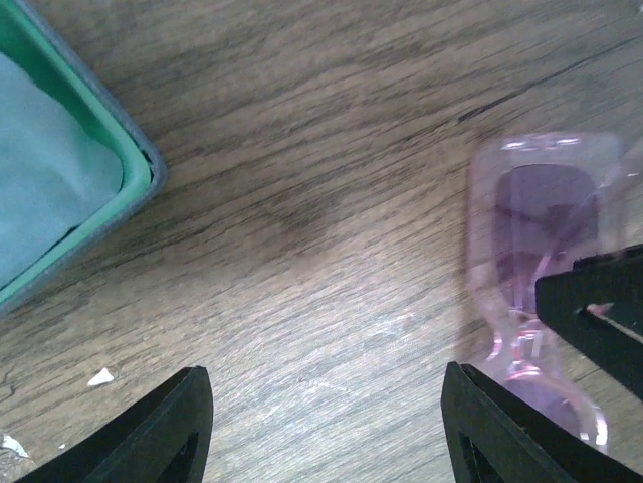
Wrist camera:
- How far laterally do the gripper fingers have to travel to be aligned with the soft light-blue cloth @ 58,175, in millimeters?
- left: 79mm
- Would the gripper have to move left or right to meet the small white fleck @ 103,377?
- left
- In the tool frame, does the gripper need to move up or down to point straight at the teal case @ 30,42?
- up
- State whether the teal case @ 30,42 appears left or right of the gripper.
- left
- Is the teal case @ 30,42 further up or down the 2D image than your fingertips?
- up
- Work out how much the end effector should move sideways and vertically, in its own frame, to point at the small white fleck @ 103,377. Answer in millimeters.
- left: 76mm, then down: 26mm
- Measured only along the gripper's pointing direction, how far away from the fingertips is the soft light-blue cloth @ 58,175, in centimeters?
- 4.0cm
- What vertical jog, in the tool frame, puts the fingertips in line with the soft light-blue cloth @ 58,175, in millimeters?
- up: 42mm
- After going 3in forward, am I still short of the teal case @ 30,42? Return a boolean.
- false
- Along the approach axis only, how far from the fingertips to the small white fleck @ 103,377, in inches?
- 1.2in
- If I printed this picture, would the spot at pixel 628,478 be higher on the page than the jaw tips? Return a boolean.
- false
